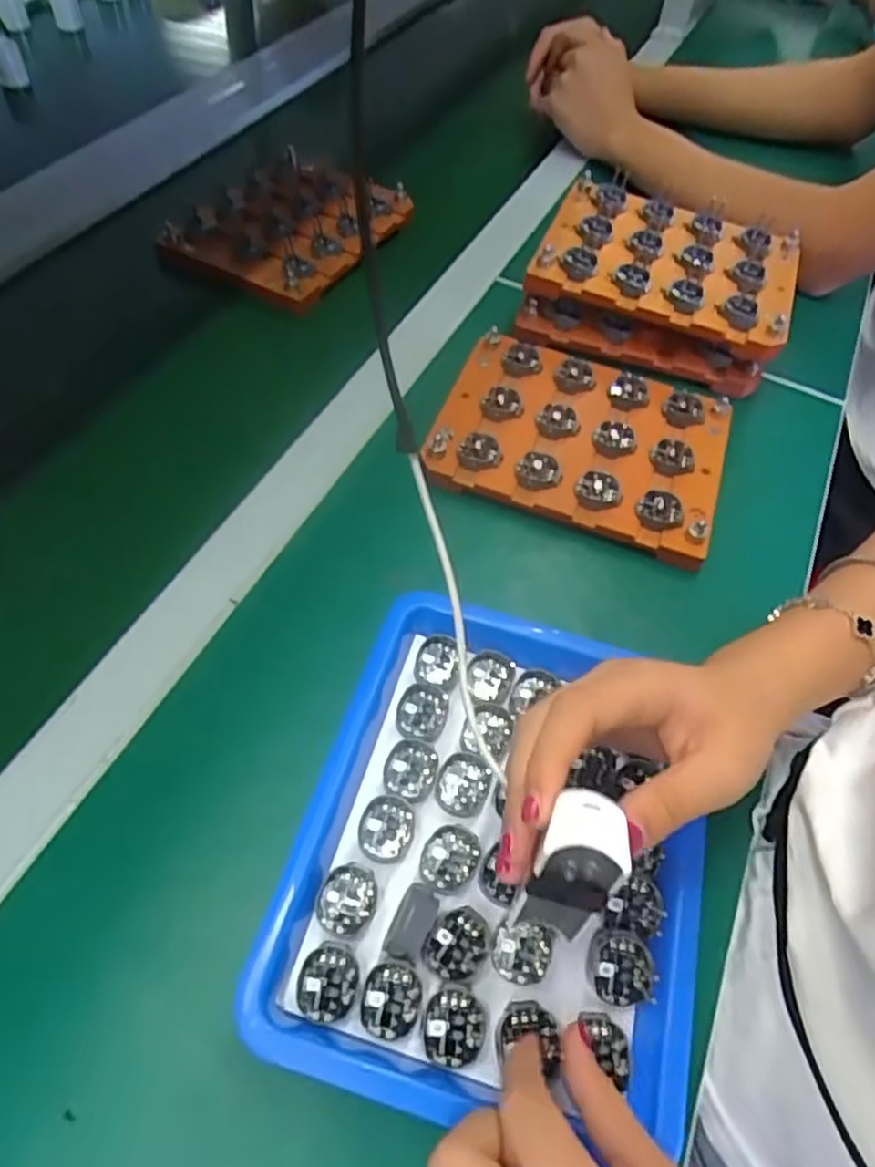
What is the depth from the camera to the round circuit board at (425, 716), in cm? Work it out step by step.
Edge pixels: (422, 685), (422, 741)
True size across the view ≈ 2.9 cm
Size in the image = 741 - 685 = 56 px
Focal length ≈ 690 px
Depth = focal length · true size / size in the image = 690 · 2.9 / 56 = 35.7 cm
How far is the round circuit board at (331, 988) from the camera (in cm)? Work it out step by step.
Edge pixels: (327, 942), (327, 1025)
True size across the view ≈ 3.4 cm
Size in the image = 1025 - 942 = 83 px
Depth = focal length · true size / size in the image = 690 · 3.4 / 83 = 28.3 cm
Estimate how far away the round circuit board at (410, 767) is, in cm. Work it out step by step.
Edge pixels: (410, 740), (410, 803)
True size across the view ≈ 3.0 cm
Size in the image = 803 - 740 = 63 px
Depth = focal length · true size / size in the image = 690 · 3.0 / 63 = 32.9 cm
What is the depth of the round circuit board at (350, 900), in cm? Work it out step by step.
Edge pixels: (349, 863), (349, 937)
True size across the view ≈ 3.2 cm
Size in the image = 937 - 863 = 74 px
Depth = focal length · true size / size in the image = 690 · 3.2 / 74 = 29.8 cm
